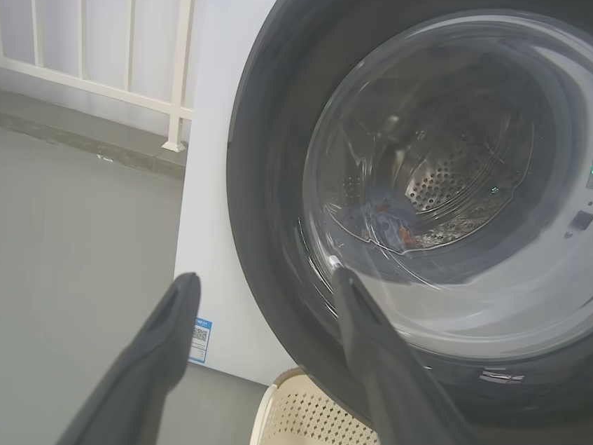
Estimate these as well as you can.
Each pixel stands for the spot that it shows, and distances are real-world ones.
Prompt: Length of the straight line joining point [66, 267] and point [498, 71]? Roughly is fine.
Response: Around 33 inches

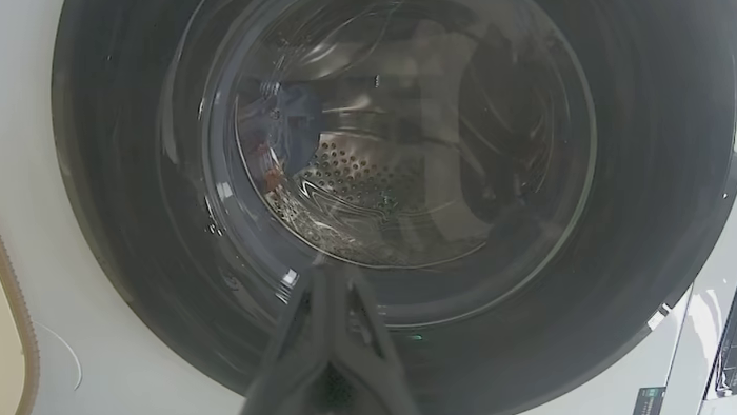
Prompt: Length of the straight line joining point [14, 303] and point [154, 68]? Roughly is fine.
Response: Around 9 inches

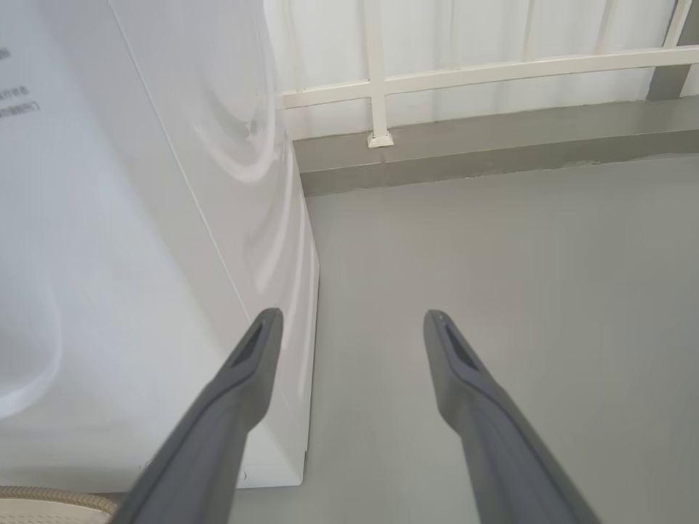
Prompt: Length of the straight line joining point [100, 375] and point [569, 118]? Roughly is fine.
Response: Around 47 inches

